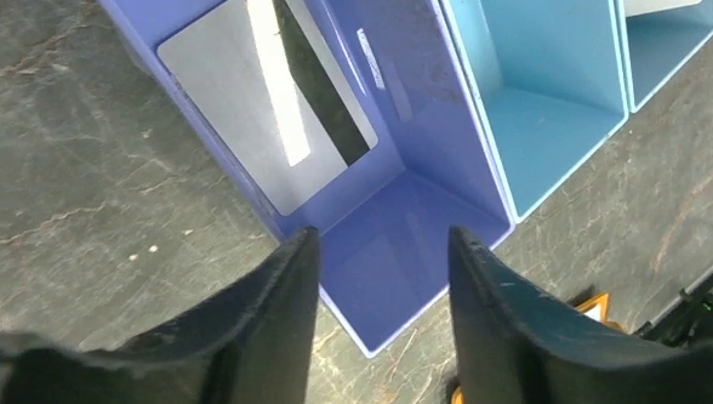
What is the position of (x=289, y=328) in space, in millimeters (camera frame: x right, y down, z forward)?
(-13, 24, 103)

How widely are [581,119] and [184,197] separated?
17.0 cm

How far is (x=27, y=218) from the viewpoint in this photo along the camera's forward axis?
0.585ft

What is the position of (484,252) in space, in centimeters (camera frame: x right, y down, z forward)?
(3.0, 1.2, 12.0)

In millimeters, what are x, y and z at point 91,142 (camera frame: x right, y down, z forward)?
(-89, -20, 180)

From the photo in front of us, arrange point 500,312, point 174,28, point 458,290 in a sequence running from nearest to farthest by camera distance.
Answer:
point 500,312 < point 458,290 < point 174,28

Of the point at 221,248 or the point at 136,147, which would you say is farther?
the point at 221,248

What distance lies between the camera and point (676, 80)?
1.210 feet

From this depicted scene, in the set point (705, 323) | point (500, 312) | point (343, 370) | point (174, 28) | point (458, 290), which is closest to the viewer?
point (500, 312)

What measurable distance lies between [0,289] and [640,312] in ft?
1.585

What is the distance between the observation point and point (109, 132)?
0.181m

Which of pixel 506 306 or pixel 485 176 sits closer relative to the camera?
pixel 506 306

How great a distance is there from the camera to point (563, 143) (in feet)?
0.720

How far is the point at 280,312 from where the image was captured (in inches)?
3.78

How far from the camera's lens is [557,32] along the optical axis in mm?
218

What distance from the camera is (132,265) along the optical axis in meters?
0.203

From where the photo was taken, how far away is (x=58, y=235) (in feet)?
0.608

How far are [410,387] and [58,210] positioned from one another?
0.222m

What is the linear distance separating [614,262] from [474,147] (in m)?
0.292

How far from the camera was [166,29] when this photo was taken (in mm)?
173

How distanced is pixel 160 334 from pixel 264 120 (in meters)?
0.130

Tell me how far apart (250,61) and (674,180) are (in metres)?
0.383

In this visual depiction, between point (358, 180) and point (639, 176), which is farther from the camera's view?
point (639, 176)
